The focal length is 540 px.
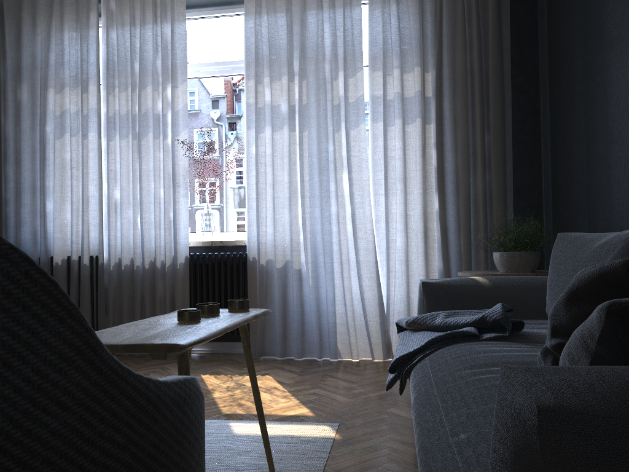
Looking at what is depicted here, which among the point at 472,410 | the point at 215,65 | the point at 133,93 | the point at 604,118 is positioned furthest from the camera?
the point at 215,65

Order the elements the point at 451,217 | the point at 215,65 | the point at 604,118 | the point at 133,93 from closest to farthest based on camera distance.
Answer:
1. the point at 604,118
2. the point at 451,217
3. the point at 133,93
4. the point at 215,65

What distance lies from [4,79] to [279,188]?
2.38 meters

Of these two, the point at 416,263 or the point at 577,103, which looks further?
the point at 416,263

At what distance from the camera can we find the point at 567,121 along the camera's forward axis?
319cm

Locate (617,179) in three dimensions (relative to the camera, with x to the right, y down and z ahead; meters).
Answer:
(1.39, -0.30, 2.49)

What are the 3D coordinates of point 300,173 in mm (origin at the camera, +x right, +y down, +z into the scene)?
(-96, -497, 3780)

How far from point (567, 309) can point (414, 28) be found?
10.5 ft

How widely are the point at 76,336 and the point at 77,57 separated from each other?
423cm

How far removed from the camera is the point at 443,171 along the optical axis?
364cm

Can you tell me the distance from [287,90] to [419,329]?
2255 millimetres

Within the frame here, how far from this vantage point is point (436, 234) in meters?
3.64

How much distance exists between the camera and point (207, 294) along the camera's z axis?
13.1 feet

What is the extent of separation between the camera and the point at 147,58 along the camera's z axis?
13.2 feet

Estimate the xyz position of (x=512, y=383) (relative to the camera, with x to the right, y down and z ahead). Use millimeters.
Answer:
(213, 149, 585)

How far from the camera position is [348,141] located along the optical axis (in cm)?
372

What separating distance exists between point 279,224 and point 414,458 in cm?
218

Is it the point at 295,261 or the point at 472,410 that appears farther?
the point at 295,261

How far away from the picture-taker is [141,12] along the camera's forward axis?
3981 millimetres

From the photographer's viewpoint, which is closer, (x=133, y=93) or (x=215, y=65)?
(x=133, y=93)

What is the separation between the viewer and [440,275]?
12.1 ft

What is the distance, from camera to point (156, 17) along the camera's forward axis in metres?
3.99

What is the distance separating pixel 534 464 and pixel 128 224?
3.85m
